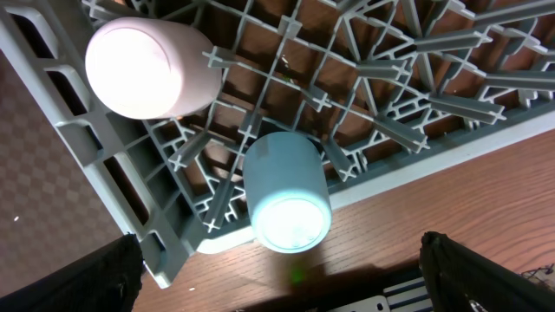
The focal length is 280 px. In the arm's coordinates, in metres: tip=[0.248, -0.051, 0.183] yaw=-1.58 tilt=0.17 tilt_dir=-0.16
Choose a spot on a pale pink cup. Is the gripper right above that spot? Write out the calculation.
Pale pink cup: pixel (153, 81)
Spot straight below the gripper: (271, 158)
Offset right in the image ≈ -0.069 m
Offset up in the image ≈ 0.057 m
Image right, in the arm's axes = (cos(yaw), sin(yaw)) = (cos(-1.58), sin(-1.58)) = (-0.009, -1.000)
Image up, in the arm's axes = (-sin(yaw), cos(yaw)) = (1.000, -0.009)
Move = offset right × image right + offset up × image up = -0.069 × (-0.009, -1.000) + 0.057 × (1.000, -0.009) = (0.058, 0.068) m
Goal = tip + move = (0.248, -0.051) + (0.058, 0.068) = (0.306, 0.017) m
Distance to move = √(0.058² + 0.068²) = 0.089 m
Lined up (within 0.02 m)? 0.089 ≥ 0.02, so no
